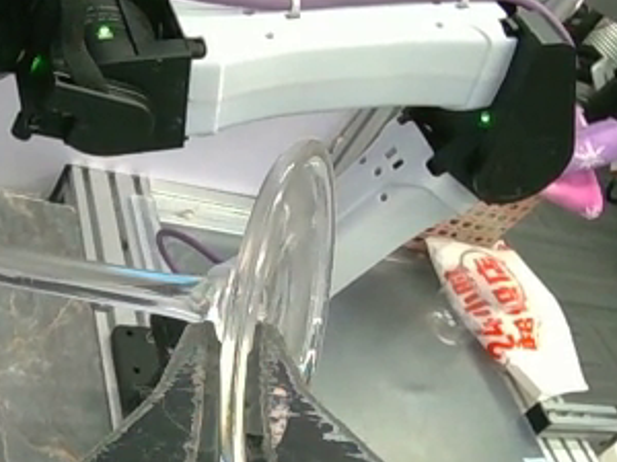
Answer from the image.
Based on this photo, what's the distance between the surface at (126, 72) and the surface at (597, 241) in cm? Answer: Best guess: 344.7 centimetres.
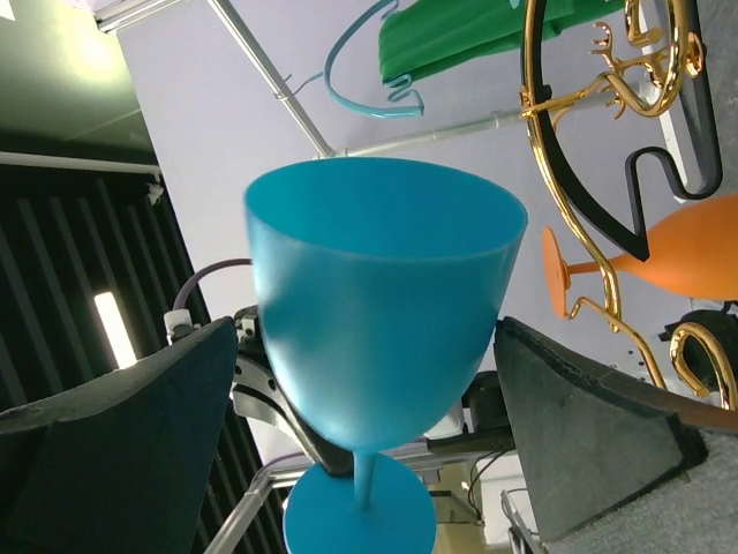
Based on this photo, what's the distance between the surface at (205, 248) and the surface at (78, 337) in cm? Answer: Best guess: 135.9 centimetres.
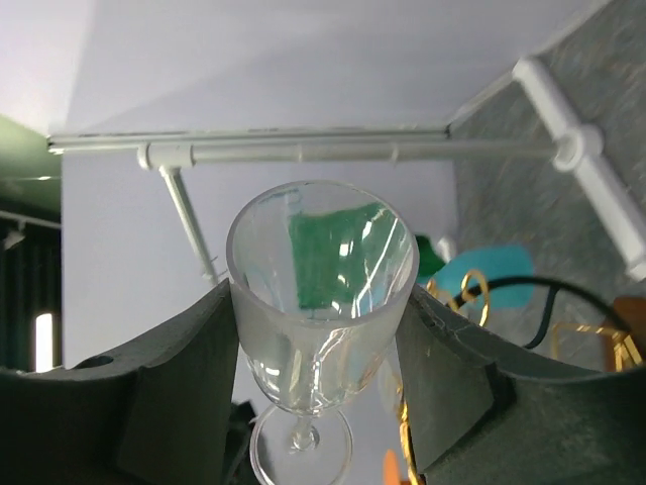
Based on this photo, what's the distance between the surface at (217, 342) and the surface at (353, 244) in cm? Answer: Best guess: 6.0 centimetres.
